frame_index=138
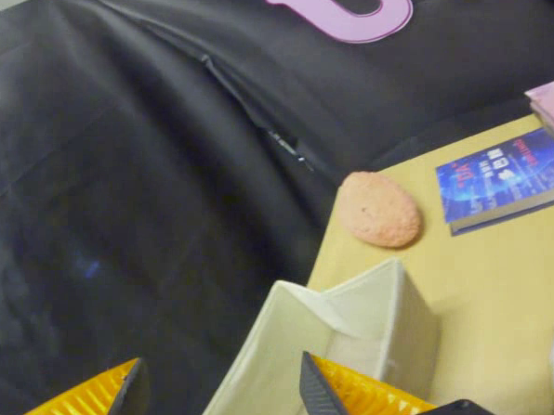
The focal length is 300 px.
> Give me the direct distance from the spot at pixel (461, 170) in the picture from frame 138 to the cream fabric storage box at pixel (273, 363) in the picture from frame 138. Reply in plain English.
A string stretched from the spot at pixel (461, 170) in the picture from frame 138 to the cream fabric storage box at pixel (273, 363) in the picture from frame 138 would measure 515 mm.
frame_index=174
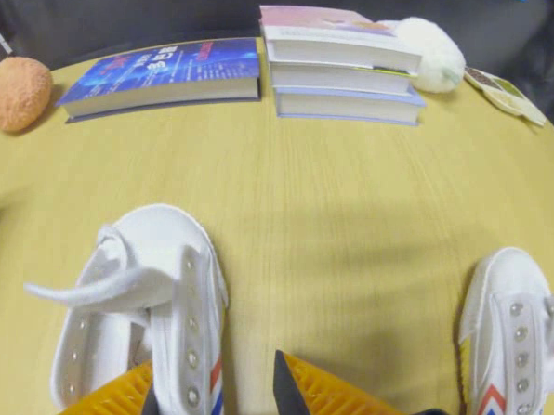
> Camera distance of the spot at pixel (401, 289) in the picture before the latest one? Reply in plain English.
Seen from the camera, the spot at pixel (401, 289) in the picture before the latest one lies at a depth of 287 mm.
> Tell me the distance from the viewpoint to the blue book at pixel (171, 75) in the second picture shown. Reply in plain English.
From where the picture was taken, the blue book at pixel (171, 75) in the second picture shown is about 333 mm away.
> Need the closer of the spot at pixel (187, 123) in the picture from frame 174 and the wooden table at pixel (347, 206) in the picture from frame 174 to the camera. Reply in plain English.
Between the spot at pixel (187, 123) in the picture from frame 174 and the wooden table at pixel (347, 206) in the picture from frame 174, the lens is nearest to the wooden table at pixel (347, 206) in the picture from frame 174.
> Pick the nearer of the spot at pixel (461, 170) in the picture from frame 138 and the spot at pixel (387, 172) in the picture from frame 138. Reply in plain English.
The nearer to the camera, of the spot at pixel (461, 170) in the picture from frame 138 and the spot at pixel (387, 172) in the picture from frame 138, is the spot at pixel (461, 170) in the picture from frame 138.
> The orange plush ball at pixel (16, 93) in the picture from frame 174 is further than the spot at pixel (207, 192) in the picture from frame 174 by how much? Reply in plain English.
Behind the spot at pixel (207, 192) in the picture from frame 174, at a greater camera distance, sits the orange plush ball at pixel (16, 93) in the picture from frame 174, by 40 mm.
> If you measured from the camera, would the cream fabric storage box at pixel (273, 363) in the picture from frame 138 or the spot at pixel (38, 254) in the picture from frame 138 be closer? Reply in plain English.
Of the cream fabric storage box at pixel (273, 363) in the picture from frame 138 and the spot at pixel (38, 254) in the picture from frame 138, the camera is closer to the cream fabric storage box at pixel (273, 363) in the picture from frame 138.
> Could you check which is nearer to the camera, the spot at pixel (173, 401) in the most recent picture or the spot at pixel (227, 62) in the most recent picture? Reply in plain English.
Of the spot at pixel (173, 401) in the most recent picture and the spot at pixel (227, 62) in the most recent picture, the lower depth value goes to the spot at pixel (173, 401) in the most recent picture.
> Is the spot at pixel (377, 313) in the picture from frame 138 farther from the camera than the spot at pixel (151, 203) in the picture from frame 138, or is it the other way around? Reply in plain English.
Of the spot at pixel (377, 313) in the picture from frame 138 and the spot at pixel (151, 203) in the picture from frame 138, the one with the larger depth is the spot at pixel (151, 203) in the picture from frame 138.
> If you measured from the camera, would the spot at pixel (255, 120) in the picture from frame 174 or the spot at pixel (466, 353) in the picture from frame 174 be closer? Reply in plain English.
The spot at pixel (255, 120) in the picture from frame 174 and the spot at pixel (466, 353) in the picture from frame 174 differ in depth, and the closer of them is the spot at pixel (466, 353) in the picture from frame 174.
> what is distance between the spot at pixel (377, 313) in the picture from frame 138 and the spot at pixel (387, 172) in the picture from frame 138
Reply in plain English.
distance from the spot at pixel (377, 313) in the picture from frame 138 to the spot at pixel (387, 172) in the picture from frame 138 is roughly 540 mm
